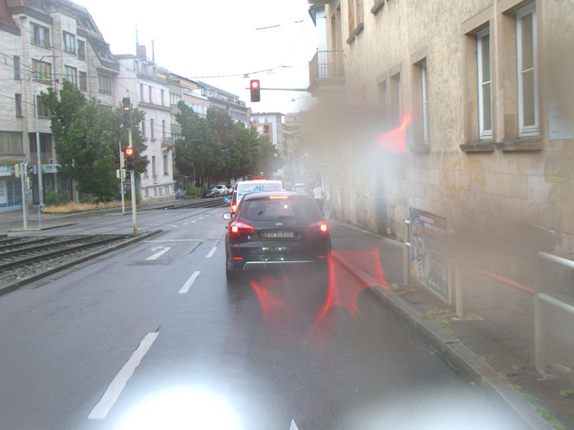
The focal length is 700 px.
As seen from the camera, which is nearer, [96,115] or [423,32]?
[423,32]

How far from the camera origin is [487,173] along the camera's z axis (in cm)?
1092

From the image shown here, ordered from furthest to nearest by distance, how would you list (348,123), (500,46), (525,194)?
(348,123) → (500,46) → (525,194)

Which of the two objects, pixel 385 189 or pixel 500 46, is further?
pixel 385 189

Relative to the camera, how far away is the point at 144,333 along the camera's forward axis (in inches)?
292

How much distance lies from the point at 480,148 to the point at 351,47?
14318mm

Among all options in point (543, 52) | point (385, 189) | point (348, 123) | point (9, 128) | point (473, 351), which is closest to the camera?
point (473, 351)

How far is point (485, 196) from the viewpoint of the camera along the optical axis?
11076 mm

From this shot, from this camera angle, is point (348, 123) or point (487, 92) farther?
point (348, 123)

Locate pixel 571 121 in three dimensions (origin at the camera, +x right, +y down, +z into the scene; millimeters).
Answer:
(3233, -1014, 7948)

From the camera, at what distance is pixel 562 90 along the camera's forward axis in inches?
324

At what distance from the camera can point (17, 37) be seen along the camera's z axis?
6014cm

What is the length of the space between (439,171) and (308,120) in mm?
19179

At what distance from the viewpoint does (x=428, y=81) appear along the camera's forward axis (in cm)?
1506

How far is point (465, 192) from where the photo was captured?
12.2 m

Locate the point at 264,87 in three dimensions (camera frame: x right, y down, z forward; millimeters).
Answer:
(-1042, -5654, 32452)

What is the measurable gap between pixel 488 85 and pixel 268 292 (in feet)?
16.0

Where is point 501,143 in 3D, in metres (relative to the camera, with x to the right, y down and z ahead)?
(3.07, -0.98, 10.00)

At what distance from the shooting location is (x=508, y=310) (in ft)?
24.6

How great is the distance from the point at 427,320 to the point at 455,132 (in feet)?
19.6

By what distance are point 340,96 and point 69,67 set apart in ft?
159

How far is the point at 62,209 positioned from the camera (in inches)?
2259

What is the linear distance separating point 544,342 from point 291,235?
5521mm
